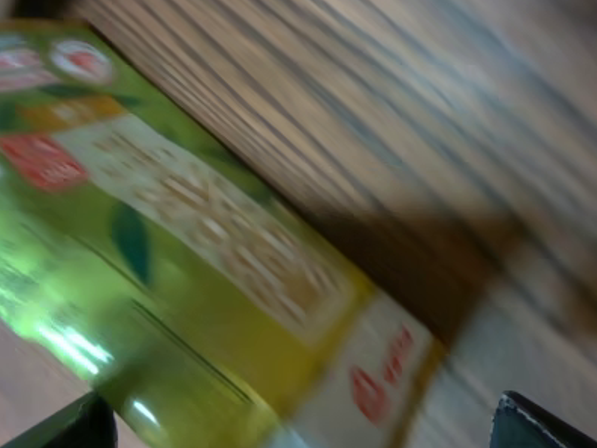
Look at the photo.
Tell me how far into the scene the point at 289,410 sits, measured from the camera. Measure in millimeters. 81
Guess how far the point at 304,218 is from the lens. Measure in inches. 5.1
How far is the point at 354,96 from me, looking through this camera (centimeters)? 11.2
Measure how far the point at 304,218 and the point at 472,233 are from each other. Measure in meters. 0.042
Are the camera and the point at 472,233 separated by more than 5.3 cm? Yep
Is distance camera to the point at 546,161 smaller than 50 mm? Nope
